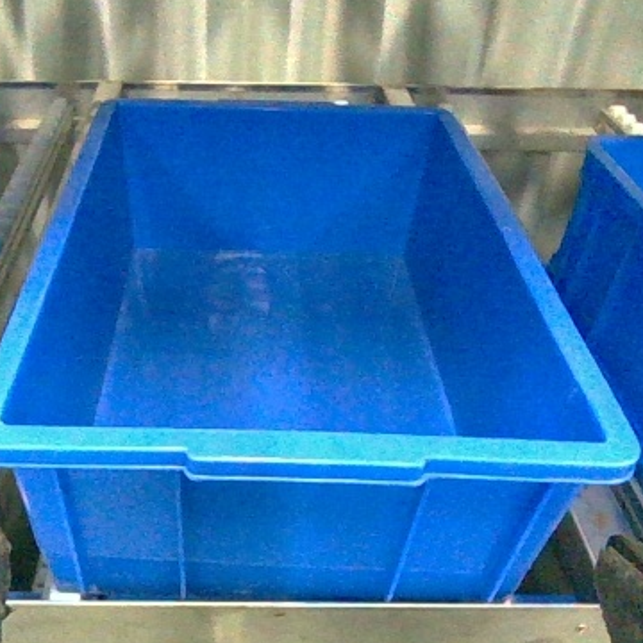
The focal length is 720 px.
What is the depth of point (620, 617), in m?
0.095
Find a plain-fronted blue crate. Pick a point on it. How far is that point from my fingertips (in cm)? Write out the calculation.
Where the fingertips would meet: pixel (292, 546), depth ≈ 10.2 cm
Plain-fronted blue crate: pixel (295, 368), depth ≈ 68.1 cm
Ahead = object depth - fingertip depth = 68.1 - 10.2 = 57.9 cm
Right of the fingertips ≈ 5.4 cm
Down from the fingertips ≈ -4.7 cm
Distance = sqrt(ahead^2 + right^2 + down^2) = sqrt(57.9^2 + 5.4^2 + (-4.7)^2) = 58.3 cm
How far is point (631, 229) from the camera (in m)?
0.613
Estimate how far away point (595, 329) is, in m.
0.664
